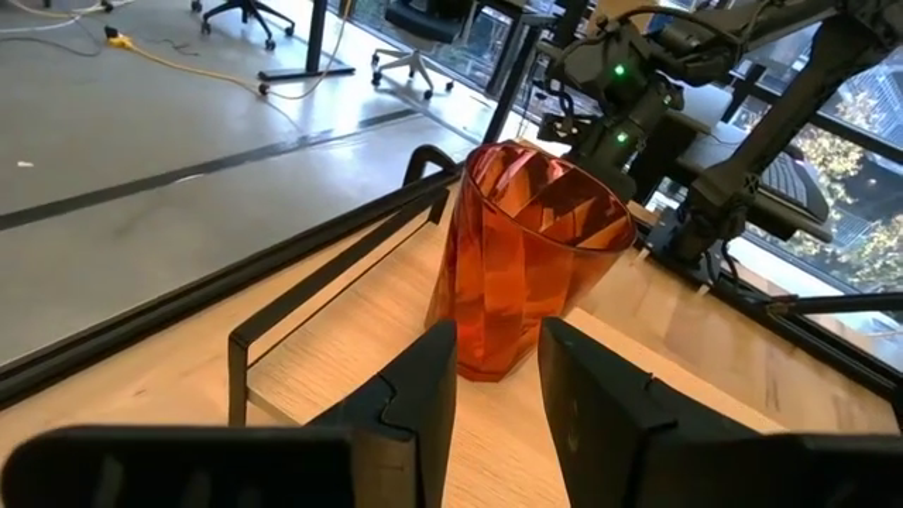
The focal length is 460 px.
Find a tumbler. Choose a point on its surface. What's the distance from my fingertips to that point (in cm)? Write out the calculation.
Where the fingertips would meet: pixel (497, 338), depth ≈ 11.0 cm
Tumbler: pixel (525, 280), depth ≈ 21.0 cm
Ahead = object depth - fingertip depth = 21.0 - 11.0 = 10.0 cm
Right of the fingertips ≈ 2.2 cm
Down from the fingertips ≈ -0.9 cm
Distance = √(ahead² + right² + down²) = √(10.0² + 2.2² + (-0.9)²) = 10.3 cm
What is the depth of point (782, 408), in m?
0.569
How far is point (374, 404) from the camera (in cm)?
6.4
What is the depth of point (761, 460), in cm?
3.8
